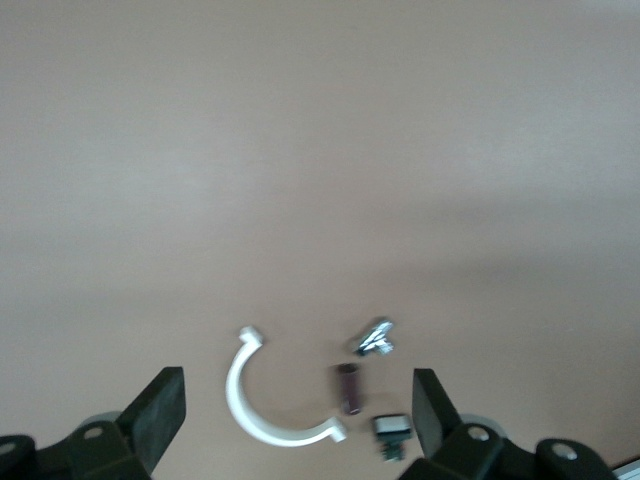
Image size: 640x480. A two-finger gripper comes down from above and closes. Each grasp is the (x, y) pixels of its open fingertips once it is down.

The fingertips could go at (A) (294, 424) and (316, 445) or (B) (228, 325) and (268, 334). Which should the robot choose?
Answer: A

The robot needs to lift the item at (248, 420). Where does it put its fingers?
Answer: [[242, 432], [265, 409]]

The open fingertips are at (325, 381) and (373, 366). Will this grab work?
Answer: Yes

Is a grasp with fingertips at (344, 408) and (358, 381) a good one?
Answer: No

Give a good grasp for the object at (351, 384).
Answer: [[333, 389], [367, 387]]

